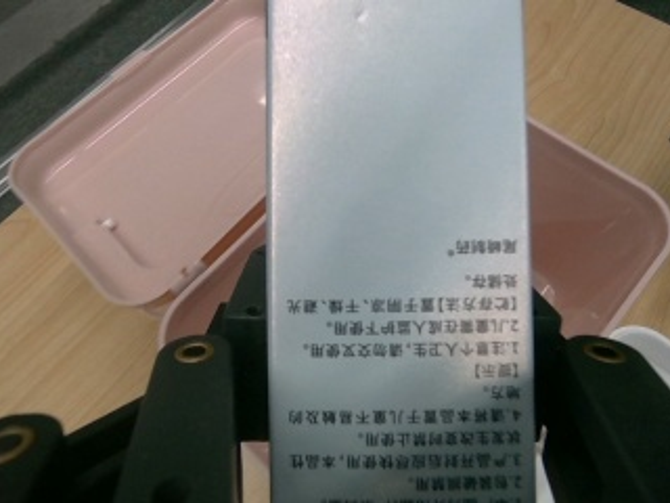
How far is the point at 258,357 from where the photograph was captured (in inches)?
3.09

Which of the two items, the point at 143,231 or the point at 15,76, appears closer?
the point at 143,231

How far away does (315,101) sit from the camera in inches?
2.86

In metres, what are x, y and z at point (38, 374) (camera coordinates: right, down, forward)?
(-0.220, 0.091, 0.327)

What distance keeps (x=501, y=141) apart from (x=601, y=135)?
14.94 inches

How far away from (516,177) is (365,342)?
0.116 feet

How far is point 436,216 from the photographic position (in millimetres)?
72

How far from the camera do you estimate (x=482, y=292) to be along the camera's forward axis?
71 mm

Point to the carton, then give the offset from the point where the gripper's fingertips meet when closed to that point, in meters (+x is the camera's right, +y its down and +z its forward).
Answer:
(396, 210), offset (0.003, -0.013, -0.041)

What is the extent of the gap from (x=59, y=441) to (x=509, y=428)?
6.4 cm

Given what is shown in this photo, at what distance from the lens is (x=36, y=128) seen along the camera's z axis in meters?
1.13

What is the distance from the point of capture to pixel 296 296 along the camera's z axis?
0.234 feet

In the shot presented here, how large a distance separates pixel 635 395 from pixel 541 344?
0.02 m

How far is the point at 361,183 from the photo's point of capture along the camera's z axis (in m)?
0.07

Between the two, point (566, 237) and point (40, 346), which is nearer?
point (566, 237)

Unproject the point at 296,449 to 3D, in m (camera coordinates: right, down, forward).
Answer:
(-0.006, 0.031, 0.070)

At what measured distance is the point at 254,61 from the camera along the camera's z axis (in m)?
0.33

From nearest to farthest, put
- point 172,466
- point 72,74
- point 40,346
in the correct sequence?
point 172,466 < point 40,346 < point 72,74
